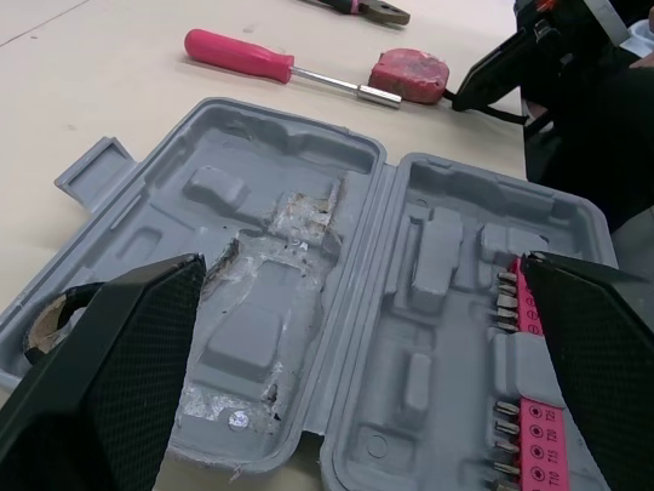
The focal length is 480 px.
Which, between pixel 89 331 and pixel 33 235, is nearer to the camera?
pixel 89 331

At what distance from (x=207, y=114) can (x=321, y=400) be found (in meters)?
0.19

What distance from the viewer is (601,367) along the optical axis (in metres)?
0.07

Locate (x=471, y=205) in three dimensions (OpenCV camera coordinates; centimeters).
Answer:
(8.4, -2.3, 27.7)

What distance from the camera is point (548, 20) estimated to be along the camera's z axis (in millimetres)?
299

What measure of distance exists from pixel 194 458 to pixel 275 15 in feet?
1.37

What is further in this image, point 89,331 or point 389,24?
point 389,24

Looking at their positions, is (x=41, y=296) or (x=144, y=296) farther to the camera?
(x=41, y=296)

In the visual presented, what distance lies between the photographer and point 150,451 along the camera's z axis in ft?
0.25

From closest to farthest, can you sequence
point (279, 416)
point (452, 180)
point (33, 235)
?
point (279, 416), point (33, 235), point (452, 180)

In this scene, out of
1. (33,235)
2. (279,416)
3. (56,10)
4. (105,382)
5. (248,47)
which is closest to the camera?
(105,382)

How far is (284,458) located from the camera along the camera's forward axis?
0.509 feet

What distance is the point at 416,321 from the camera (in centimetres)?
21.2

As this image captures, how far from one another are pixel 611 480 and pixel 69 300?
186 mm

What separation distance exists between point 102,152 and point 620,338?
0.735ft

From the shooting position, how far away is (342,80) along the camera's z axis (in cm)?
38.2

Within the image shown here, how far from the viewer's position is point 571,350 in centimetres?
8.4

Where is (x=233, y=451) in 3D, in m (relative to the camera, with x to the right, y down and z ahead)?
(-0.033, 0.072, 0.168)

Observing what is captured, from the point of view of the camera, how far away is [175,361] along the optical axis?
8.5 centimetres

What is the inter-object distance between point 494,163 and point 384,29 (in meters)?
0.22

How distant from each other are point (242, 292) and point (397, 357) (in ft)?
0.24

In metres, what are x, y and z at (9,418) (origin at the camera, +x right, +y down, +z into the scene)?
(-0.038, 0.020, 0.056)

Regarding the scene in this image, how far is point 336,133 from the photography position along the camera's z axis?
11.35 inches
